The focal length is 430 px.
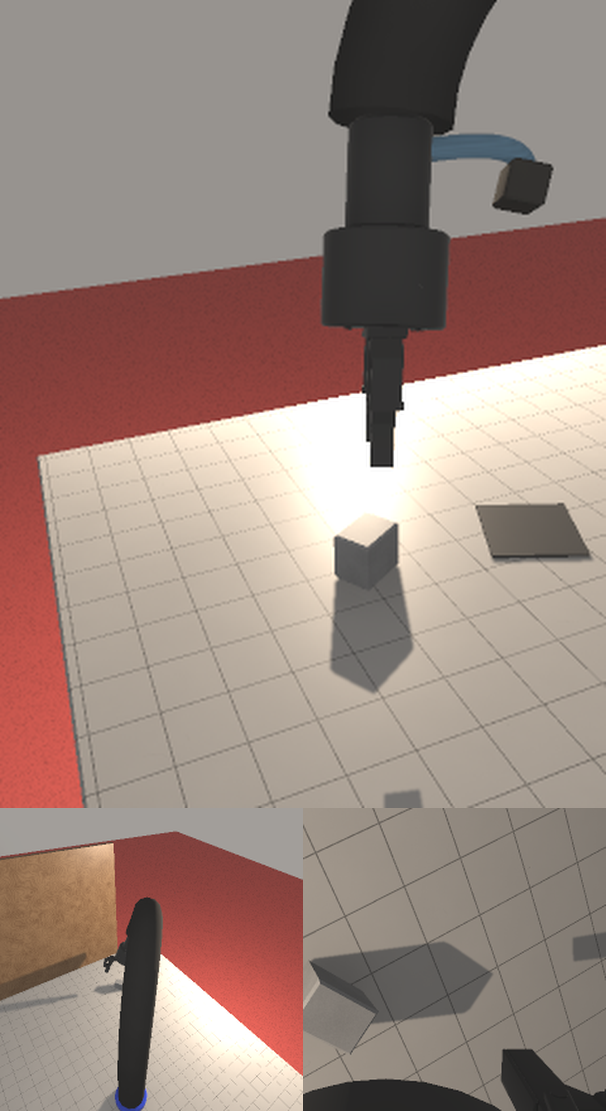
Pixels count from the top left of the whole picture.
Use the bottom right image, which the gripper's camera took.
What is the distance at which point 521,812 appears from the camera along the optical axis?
261mm

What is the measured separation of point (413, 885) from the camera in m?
0.24

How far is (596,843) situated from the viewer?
0.29 m

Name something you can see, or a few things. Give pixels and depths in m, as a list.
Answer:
- block (328, 1008): 0.203 m

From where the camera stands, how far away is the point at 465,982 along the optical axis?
27.7 centimetres

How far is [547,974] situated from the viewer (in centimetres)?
30.5

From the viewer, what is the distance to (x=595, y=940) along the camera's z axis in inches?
12.43

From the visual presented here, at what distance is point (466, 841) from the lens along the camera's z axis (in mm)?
250
